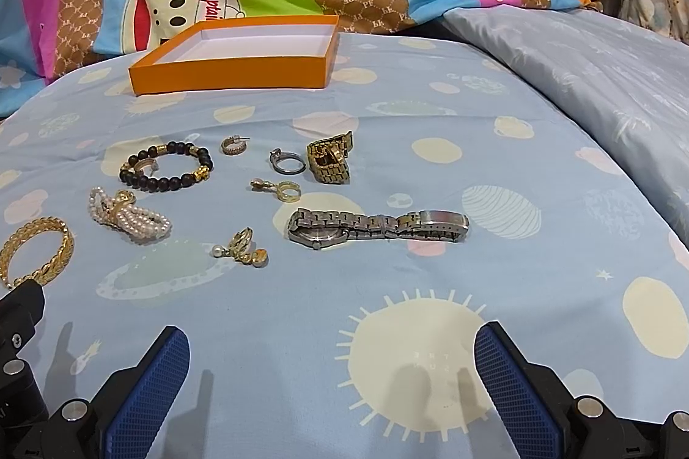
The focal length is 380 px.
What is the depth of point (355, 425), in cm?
12.2
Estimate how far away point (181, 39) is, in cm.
42.7
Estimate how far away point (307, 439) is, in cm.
11.8
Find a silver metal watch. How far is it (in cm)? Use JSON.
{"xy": [315, 229], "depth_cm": 19.1}
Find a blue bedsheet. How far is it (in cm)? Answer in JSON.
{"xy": [332, 458], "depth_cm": 11.3}
